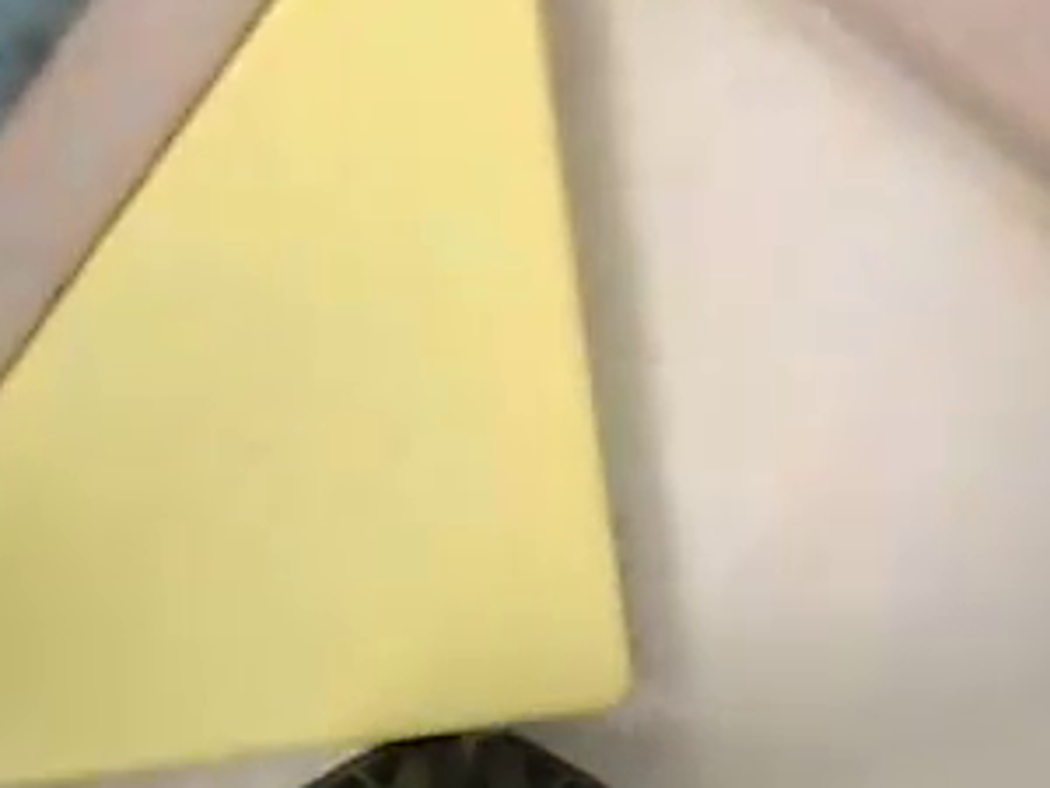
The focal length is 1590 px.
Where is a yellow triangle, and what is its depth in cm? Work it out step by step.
Position in the image: (271, 422)
Opposite edges: (84, 264), (629, 651)
Size in pixels = √((629 − 84)² + (651 − 264)²) = 668 px
Actual size ≈ 4.9 cm
Depth = focal length × actual size ÷ size in pixels = 1590 × 4.9 ÷ 668 = 11.7 cm
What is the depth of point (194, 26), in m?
0.113
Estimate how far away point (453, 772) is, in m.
0.117
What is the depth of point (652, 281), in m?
0.120
